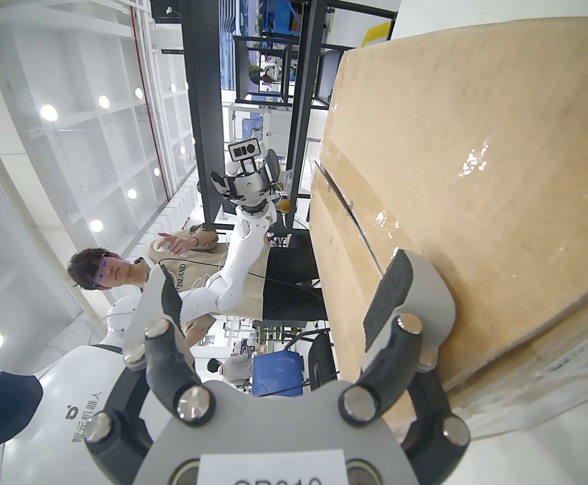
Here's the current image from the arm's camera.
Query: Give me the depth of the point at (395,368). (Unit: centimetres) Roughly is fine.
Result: 6 cm
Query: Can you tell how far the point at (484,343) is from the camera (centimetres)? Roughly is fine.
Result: 6 cm
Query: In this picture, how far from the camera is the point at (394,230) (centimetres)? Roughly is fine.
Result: 12 cm
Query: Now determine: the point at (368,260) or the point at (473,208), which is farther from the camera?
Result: the point at (368,260)
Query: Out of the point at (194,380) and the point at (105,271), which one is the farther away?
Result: the point at (105,271)
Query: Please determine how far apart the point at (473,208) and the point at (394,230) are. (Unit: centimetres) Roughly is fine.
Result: 5 cm
